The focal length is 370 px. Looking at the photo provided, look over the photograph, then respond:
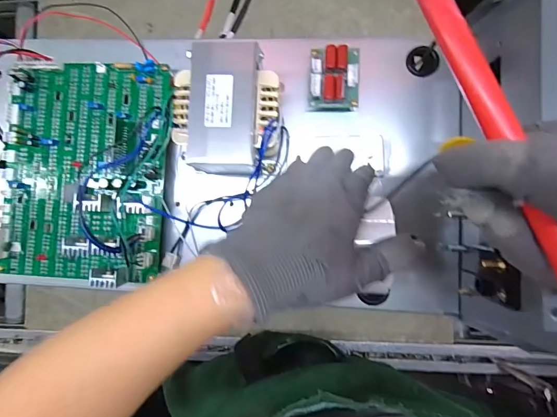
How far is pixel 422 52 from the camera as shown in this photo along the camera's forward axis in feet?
1.17

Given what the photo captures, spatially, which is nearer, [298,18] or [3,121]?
[3,121]

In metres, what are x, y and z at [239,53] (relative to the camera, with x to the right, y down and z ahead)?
(-0.031, -0.121, 0.278)

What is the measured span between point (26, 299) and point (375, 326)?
58.7 centimetres

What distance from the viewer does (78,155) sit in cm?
35.1

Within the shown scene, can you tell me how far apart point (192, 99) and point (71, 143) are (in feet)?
0.51

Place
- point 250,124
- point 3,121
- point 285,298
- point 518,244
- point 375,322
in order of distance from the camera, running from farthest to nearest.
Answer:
point 375,322
point 3,121
point 250,124
point 285,298
point 518,244

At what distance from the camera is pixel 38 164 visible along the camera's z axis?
13.97 inches

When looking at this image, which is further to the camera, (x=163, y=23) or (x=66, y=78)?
(x=163, y=23)

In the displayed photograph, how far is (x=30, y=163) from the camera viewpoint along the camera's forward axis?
35.5 cm

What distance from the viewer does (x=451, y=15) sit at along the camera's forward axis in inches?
6.89

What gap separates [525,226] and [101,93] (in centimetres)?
36.0

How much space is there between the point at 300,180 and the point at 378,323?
1.358ft

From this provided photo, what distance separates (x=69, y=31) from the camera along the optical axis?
633 mm

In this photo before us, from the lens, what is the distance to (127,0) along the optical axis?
0.62 metres

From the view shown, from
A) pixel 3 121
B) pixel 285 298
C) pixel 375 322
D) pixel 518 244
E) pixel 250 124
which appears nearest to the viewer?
pixel 518 244

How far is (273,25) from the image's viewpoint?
2.000 ft

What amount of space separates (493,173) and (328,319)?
478mm

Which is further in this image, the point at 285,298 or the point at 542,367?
the point at 542,367

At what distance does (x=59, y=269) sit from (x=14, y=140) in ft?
0.44

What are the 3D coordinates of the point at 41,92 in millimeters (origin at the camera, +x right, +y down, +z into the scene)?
(-238, -118, 353)

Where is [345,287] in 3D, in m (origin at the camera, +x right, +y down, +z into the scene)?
(0.041, 0.049, 0.243)

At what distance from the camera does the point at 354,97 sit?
340 mm
